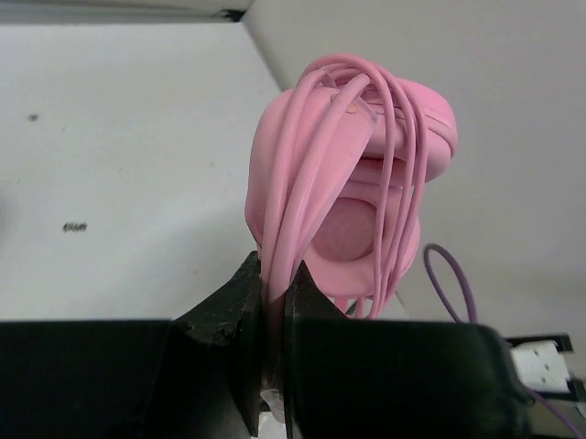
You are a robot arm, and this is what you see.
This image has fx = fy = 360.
In the depth comparison of pixel (493, 324) and pixel (234, 294), the closer one is pixel (234, 294).
Pixel (477, 138) lies at roughly 65 cm from the camera.
The estimated depth of pixel (475, 54) from the camera is 60 cm.
The depth of pixel (148, 23) is 69 cm.
The nearer to the camera, of pixel (426, 253) and pixel (131, 105), is pixel (131, 105).
